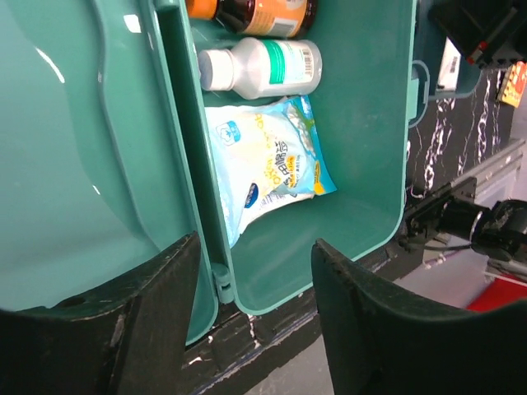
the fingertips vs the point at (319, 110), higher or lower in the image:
lower
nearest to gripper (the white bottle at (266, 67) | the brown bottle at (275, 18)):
white bottle
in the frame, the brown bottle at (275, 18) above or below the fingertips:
above
